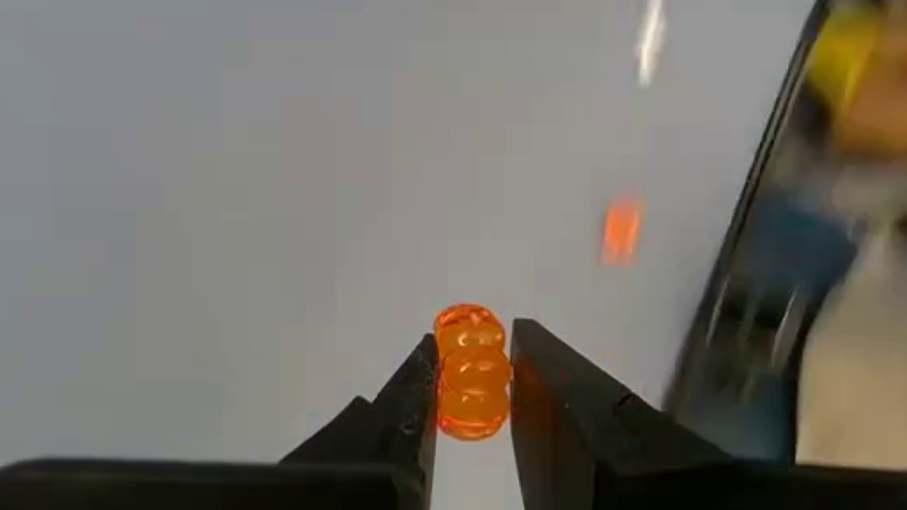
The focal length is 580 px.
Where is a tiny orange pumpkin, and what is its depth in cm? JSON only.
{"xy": [470, 340], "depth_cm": 9.7}
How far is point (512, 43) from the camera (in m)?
0.28
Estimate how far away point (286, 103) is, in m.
0.23
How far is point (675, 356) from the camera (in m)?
0.41
